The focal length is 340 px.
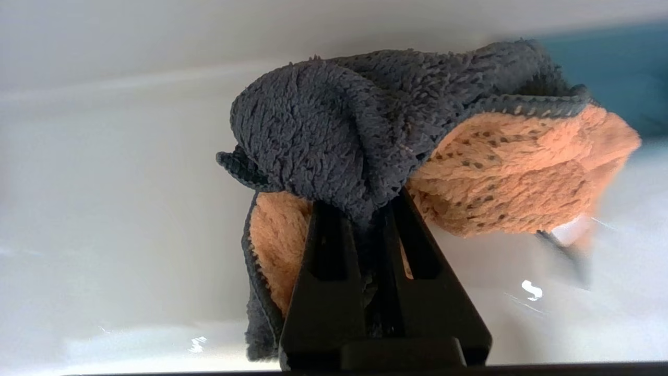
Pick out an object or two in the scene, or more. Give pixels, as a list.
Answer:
- towel [365,119]

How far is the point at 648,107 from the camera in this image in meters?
0.19

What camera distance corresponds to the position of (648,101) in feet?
0.61

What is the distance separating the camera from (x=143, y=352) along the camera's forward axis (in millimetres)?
199
